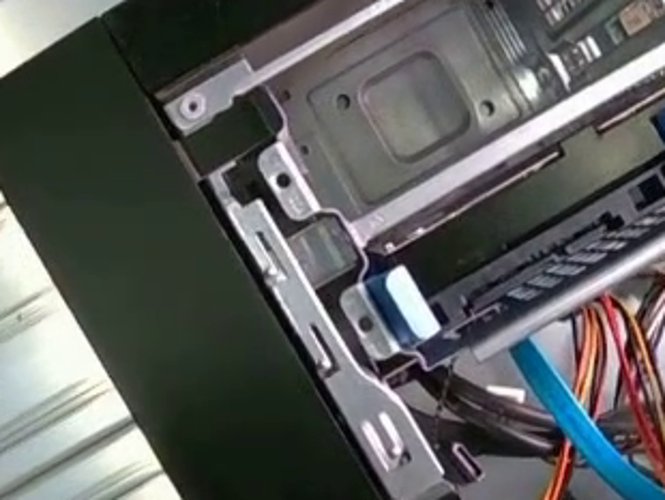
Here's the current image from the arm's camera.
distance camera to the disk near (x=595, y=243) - 193 mm
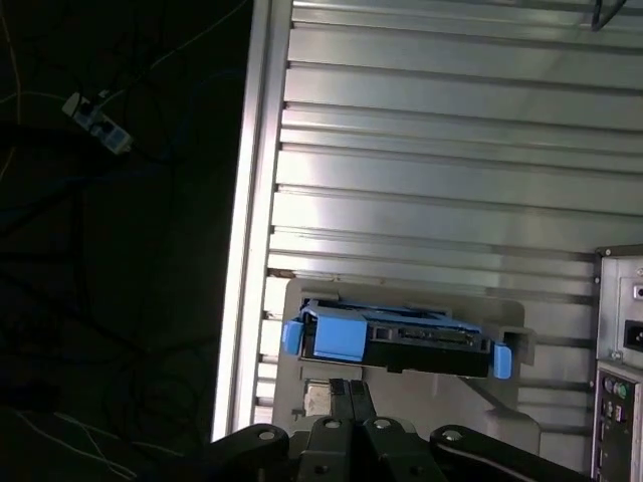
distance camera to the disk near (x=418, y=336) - 212 mm
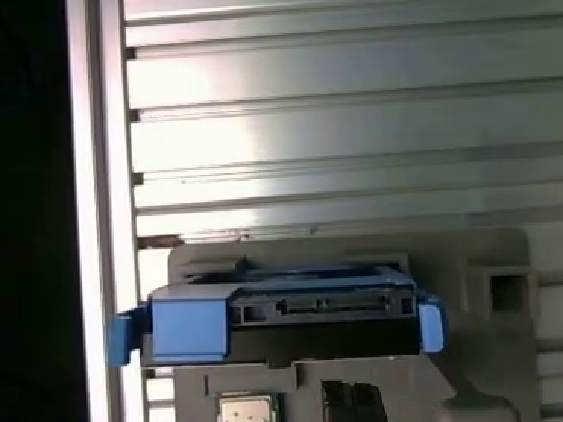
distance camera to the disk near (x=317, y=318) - 215 mm
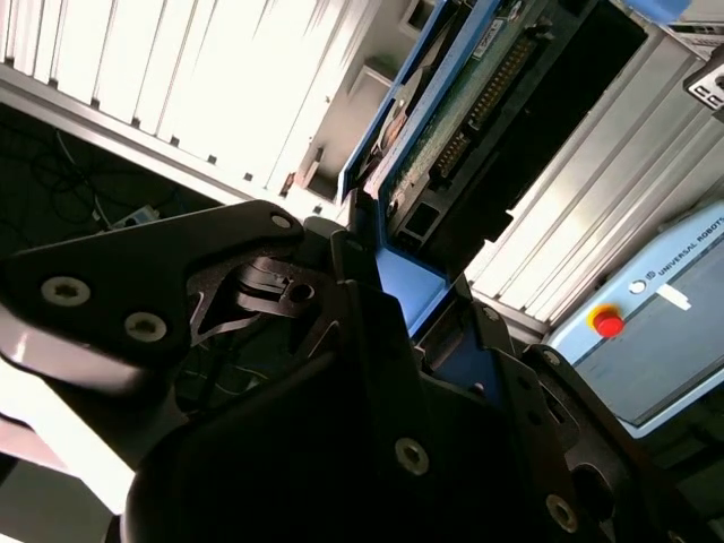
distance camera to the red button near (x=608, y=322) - 492 mm
